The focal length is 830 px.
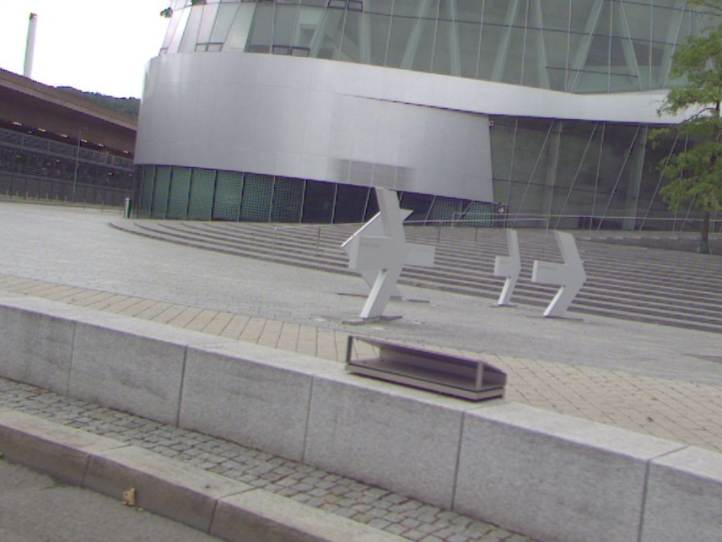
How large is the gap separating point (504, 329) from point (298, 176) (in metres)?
44.0

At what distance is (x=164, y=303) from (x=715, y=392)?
6840mm

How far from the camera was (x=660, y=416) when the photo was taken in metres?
7.04

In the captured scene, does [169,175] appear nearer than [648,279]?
No

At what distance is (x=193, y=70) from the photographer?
5964 cm

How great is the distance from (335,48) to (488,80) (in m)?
10.4

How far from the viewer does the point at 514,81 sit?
2165 inches

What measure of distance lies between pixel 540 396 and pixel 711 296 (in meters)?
18.0

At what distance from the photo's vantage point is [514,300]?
72.4 feet

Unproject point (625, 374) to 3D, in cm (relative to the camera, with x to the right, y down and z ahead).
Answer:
(291, 110, 890)

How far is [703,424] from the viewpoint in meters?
6.86

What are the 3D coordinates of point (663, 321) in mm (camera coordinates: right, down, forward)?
(7492, 1212, 19848)

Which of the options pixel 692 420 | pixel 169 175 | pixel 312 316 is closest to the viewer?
pixel 692 420

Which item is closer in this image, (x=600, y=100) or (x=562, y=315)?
(x=562, y=315)

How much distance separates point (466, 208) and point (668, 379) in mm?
47790

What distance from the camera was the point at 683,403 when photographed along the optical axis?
24.9ft

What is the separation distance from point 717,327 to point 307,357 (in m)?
14.6

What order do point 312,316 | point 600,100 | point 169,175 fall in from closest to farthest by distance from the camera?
point 312,316, point 600,100, point 169,175

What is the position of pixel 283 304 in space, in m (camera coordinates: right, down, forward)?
(-1.11, 0.48, 12.88)

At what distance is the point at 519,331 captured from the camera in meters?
12.8

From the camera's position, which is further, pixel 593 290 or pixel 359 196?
pixel 359 196

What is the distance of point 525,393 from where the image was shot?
743 cm

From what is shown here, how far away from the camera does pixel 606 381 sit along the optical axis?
8473 mm
